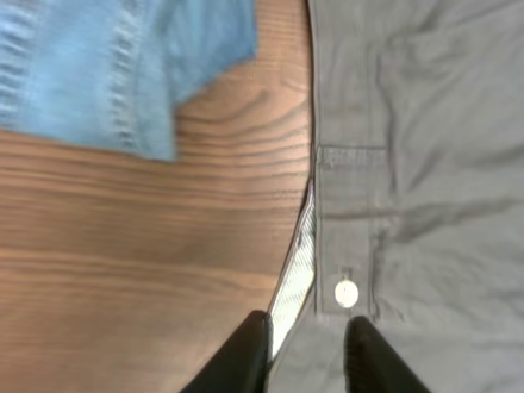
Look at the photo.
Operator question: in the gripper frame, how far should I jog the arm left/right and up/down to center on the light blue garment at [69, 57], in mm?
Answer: 126 to the left and 48 up
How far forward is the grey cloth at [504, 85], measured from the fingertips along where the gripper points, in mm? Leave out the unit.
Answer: 206
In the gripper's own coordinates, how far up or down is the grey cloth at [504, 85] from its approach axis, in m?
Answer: 0.022 up
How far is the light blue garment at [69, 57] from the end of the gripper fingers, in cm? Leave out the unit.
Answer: 19.5
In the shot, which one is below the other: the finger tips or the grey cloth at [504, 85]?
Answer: the finger tips
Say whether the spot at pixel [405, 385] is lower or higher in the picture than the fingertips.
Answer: lower
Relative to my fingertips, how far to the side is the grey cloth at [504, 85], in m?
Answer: 0.136 to the right
